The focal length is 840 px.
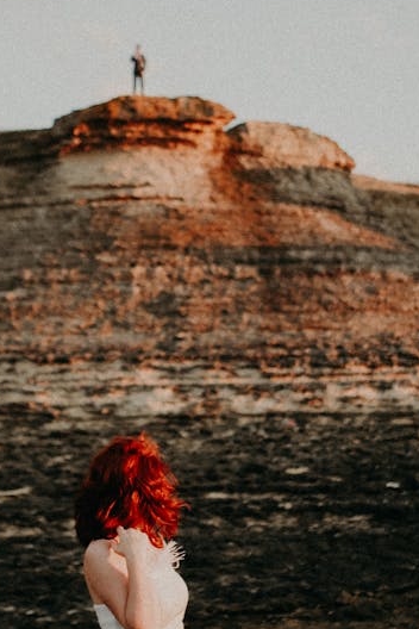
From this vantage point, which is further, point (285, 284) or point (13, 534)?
point (285, 284)

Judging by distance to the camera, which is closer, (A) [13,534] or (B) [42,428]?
(A) [13,534]

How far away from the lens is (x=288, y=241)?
1738 cm

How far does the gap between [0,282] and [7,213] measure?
7.28ft

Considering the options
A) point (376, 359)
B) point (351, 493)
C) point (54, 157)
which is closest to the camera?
point (351, 493)

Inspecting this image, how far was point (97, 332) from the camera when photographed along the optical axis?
49.4 feet

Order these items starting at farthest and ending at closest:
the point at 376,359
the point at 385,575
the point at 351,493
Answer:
the point at 376,359
the point at 351,493
the point at 385,575

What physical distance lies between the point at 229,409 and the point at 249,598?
15.3 feet

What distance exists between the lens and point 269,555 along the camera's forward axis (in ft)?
33.8

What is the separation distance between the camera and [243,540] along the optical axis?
10.7 m

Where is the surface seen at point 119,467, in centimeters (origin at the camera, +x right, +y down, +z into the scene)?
(-35, 58, 330)

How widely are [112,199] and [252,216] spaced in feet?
9.82

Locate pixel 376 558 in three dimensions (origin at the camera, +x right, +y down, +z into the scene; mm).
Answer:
(1906, 2781, 10266)

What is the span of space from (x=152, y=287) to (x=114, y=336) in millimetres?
1455

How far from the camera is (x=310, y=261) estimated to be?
16980 millimetres

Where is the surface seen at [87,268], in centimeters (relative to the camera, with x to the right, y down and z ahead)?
(-237, -89, 1627)

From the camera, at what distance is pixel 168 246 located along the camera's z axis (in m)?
16.8

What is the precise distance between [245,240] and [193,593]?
8.96 m

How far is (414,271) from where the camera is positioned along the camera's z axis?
17.5 meters

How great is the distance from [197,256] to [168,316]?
176 cm

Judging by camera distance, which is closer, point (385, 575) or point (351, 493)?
point (385, 575)

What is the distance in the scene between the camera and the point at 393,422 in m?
13.7

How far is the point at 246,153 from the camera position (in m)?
19.0
